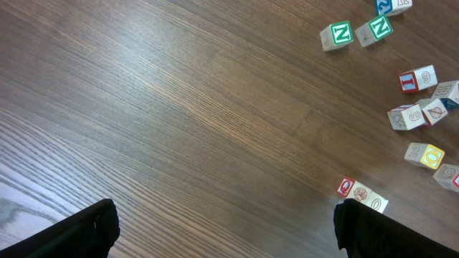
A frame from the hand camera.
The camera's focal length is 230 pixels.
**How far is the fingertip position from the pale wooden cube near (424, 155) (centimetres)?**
38

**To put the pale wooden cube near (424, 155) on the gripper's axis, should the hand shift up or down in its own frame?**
down

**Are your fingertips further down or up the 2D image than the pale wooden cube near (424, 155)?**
down

